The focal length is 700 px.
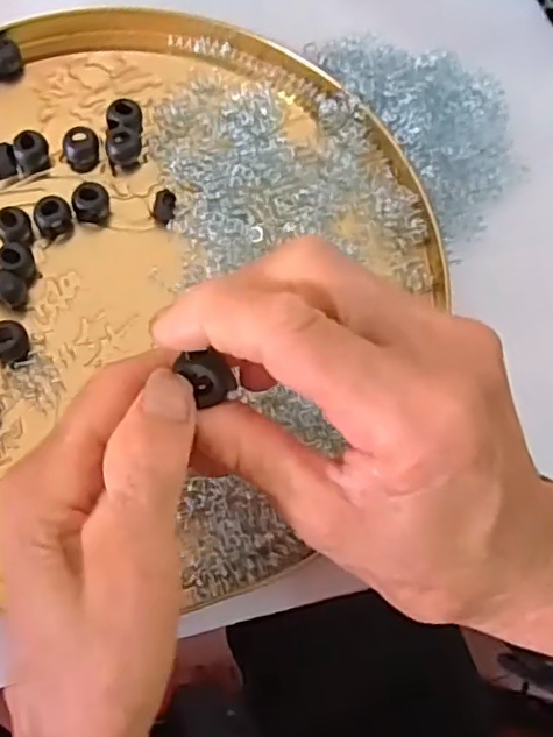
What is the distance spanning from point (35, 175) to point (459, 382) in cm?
24.2

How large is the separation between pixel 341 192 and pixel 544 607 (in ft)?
0.65

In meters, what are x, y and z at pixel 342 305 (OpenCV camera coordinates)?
(0.016, -0.017, 0.192)

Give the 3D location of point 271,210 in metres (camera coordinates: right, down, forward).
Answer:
(-0.004, -0.074, 0.327)

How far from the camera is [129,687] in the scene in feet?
0.59

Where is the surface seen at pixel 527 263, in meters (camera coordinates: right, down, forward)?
(0.110, -0.048, 0.342)

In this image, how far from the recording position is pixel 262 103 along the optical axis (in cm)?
34.2

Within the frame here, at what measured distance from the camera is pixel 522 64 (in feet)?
1.25

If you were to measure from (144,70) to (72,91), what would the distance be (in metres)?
0.04

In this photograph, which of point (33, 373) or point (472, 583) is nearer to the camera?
point (472, 583)

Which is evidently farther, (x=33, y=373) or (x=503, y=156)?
(x=503, y=156)

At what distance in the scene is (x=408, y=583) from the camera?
7.90 inches

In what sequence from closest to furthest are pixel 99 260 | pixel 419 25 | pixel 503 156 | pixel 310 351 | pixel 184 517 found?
pixel 310 351
pixel 184 517
pixel 99 260
pixel 503 156
pixel 419 25

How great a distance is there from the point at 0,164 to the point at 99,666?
0.24 meters

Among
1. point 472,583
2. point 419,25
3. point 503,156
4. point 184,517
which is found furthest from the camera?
point 419,25

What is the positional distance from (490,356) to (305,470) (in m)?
0.06

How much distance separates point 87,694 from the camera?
0.18 m

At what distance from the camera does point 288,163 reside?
1.099ft

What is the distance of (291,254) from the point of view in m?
0.19

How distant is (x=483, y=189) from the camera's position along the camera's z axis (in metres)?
0.34

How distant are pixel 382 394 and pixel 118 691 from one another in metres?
0.10

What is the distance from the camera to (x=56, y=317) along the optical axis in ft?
0.99

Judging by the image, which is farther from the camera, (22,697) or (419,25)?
(419,25)
